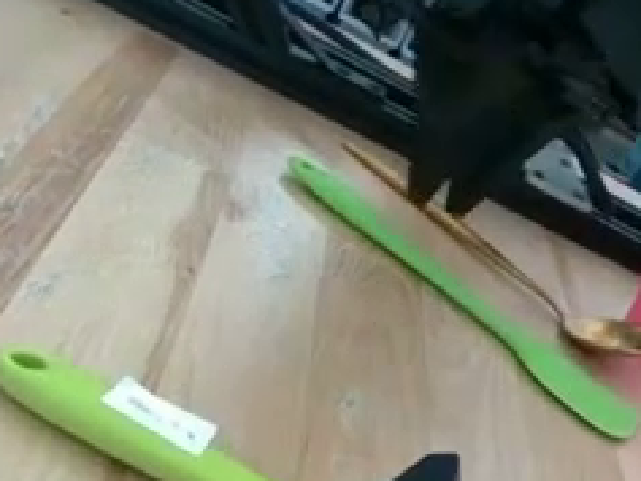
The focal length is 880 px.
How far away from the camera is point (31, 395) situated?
0.242 metres

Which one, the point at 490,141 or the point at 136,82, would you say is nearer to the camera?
the point at 490,141

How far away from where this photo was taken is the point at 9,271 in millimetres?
295

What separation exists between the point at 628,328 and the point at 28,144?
0.929ft

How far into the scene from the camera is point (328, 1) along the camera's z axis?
6.843ft

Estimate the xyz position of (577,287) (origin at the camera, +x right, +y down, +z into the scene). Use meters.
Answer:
(0.149, 0.027, 0.492)

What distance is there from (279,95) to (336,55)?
0.187 ft

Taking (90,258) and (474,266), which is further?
(474,266)

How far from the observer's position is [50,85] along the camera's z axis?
16.12 inches

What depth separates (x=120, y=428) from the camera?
23.7cm

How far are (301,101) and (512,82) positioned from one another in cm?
18.1

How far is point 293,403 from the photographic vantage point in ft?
0.971

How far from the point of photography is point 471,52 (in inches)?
14.05

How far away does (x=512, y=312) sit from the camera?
0.427 metres

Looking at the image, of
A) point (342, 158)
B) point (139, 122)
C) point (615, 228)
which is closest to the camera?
point (139, 122)

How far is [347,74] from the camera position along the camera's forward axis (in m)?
0.525

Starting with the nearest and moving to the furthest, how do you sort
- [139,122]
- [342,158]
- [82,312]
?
[82,312] < [139,122] < [342,158]

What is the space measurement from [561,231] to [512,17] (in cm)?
22.8

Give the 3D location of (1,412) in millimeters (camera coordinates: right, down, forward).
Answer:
(-80, 45, 244)

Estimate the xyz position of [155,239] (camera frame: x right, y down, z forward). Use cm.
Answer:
(-5.8, 0.1, 34.5)

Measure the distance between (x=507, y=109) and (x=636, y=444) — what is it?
0.529 feet

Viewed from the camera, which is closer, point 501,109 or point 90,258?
point 90,258

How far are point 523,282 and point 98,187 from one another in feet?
0.714
